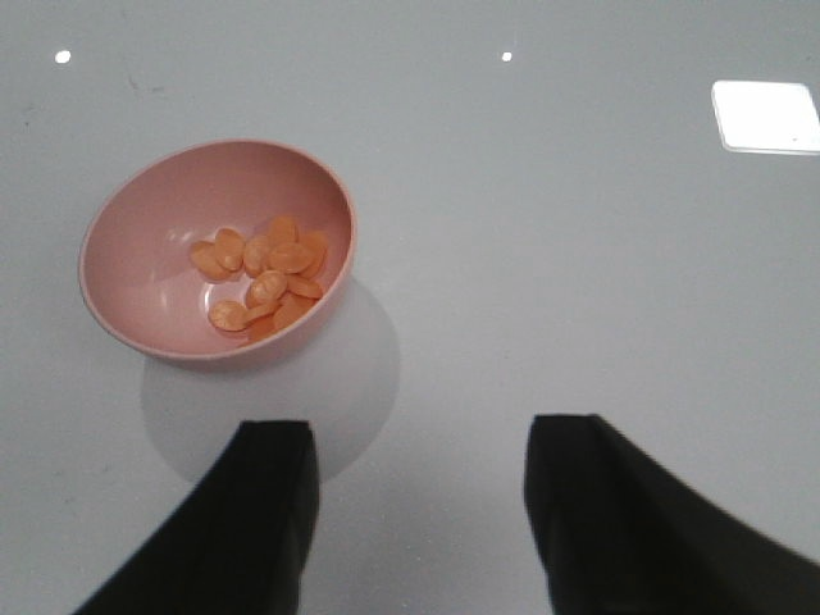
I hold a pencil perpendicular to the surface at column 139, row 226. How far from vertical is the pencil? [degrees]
Approx. 61°
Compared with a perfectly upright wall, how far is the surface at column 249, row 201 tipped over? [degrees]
Approx. 29°
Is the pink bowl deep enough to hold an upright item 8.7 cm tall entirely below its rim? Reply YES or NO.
NO
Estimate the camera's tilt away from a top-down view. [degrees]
Approx. 31°
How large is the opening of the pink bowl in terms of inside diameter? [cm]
Approx. 13.0 cm
